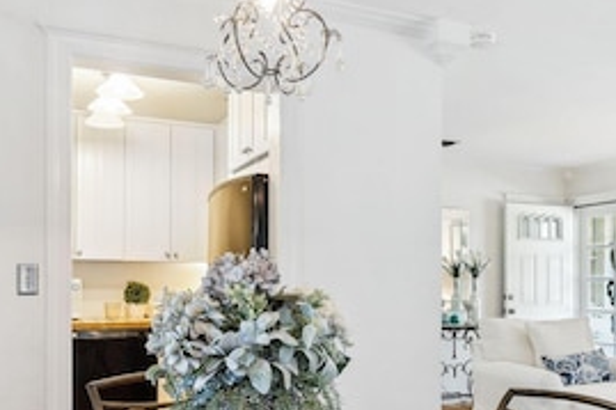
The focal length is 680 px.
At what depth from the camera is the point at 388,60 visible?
125 inches

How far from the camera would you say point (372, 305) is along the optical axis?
2.96 metres

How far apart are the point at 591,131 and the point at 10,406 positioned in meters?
4.85

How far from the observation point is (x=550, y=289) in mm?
7078

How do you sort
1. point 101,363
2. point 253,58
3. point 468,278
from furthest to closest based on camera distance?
point 468,278, point 101,363, point 253,58

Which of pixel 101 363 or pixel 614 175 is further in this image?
pixel 614 175

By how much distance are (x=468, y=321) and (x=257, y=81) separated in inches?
201

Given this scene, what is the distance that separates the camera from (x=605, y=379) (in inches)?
183

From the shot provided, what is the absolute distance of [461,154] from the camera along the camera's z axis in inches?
260

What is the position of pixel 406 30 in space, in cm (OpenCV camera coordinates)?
(45, -77, 321)

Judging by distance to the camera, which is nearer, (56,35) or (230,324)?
(230,324)

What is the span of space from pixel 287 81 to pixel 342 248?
3.40 feet

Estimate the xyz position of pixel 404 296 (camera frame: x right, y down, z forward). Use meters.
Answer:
(0.44, 0.42, 3.05)

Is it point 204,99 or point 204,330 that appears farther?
point 204,99

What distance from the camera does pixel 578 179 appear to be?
7317 millimetres

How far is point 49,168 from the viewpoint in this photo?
251cm

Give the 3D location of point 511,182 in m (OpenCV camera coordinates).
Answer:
(2.14, -0.21, 7.16)

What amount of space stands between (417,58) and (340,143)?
1.96 feet

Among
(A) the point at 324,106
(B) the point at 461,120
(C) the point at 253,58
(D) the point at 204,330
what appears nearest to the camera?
(D) the point at 204,330

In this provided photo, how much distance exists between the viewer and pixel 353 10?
3077 mm

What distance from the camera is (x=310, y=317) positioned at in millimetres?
1221

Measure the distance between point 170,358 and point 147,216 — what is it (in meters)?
4.39

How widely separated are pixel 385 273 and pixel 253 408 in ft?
6.25
